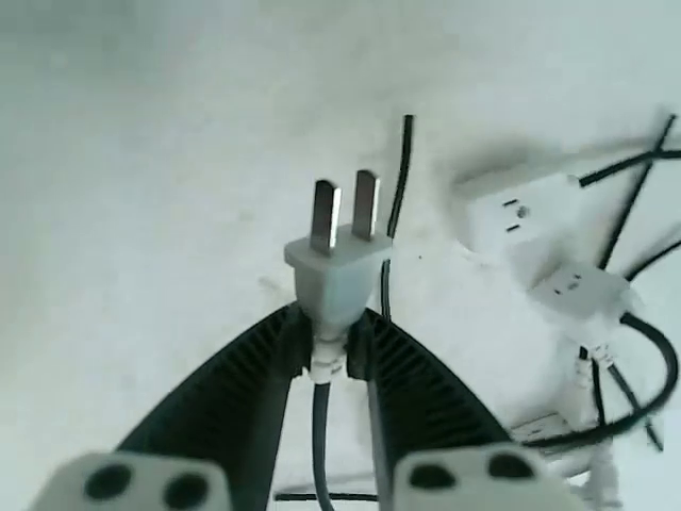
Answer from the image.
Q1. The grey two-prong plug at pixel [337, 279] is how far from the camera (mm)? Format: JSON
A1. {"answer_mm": 116}

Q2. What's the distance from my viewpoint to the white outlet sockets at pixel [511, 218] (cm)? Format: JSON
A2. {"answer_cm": 20.7}

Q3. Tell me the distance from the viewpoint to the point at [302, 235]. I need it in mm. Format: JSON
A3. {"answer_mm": 206}

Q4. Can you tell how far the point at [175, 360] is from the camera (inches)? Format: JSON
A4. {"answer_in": 8.4}

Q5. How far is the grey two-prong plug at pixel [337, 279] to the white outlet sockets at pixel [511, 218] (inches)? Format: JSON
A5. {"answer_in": 4.7}

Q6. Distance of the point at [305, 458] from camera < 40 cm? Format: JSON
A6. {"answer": true}

